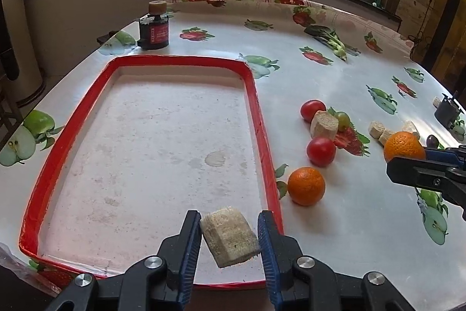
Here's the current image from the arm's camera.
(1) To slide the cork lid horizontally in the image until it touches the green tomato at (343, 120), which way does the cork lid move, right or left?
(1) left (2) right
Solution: (2) right
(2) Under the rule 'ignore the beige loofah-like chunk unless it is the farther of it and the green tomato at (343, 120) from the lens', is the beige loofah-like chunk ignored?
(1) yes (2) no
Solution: (1) yes
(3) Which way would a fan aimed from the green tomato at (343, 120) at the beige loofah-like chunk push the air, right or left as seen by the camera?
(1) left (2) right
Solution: (1) left
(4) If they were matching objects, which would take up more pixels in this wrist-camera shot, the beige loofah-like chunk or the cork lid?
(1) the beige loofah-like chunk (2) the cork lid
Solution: (1) the beige loofah-like chunk
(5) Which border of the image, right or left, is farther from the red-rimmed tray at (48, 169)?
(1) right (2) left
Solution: (1) right
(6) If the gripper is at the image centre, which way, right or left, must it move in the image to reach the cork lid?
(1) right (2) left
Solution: (2) left
